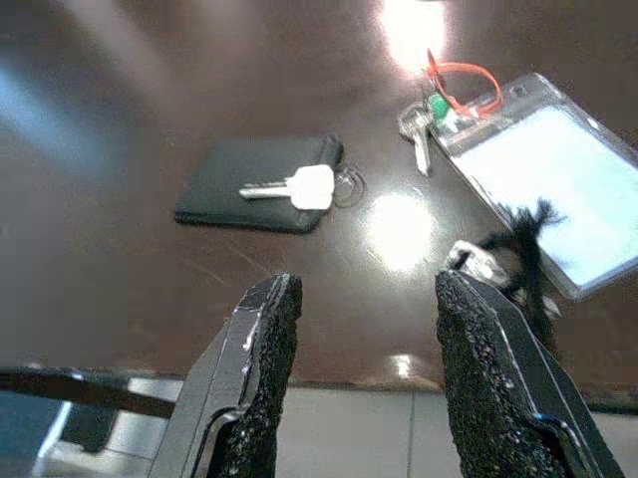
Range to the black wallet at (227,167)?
Relative to the camera, the black wallet at (227,167) sits at a depth of 255 millimetres.
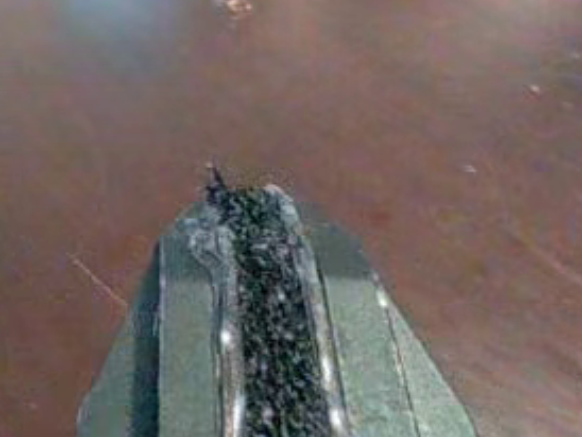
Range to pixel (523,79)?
Relative to the camera, pixel (523,79) sits at a depth of 431 millimetres.
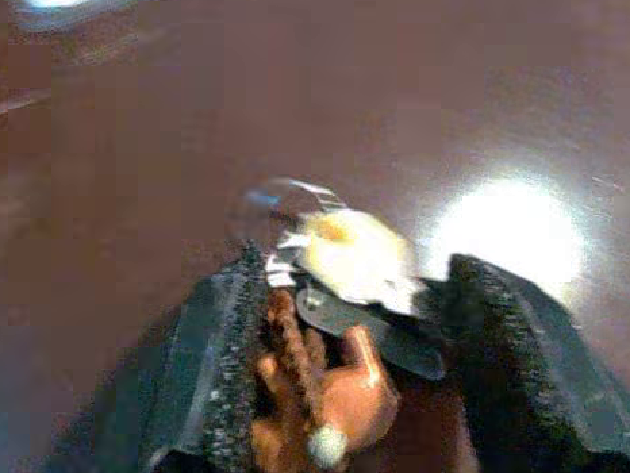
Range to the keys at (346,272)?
Relative to the camera, the keys at (346,272) sits at a depth of 110 millimetres.
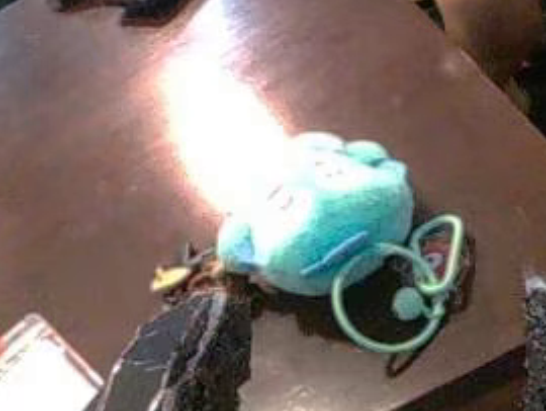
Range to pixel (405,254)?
Relative to the camera, pixel (405,254) sits at a depth of 316 millimetres.
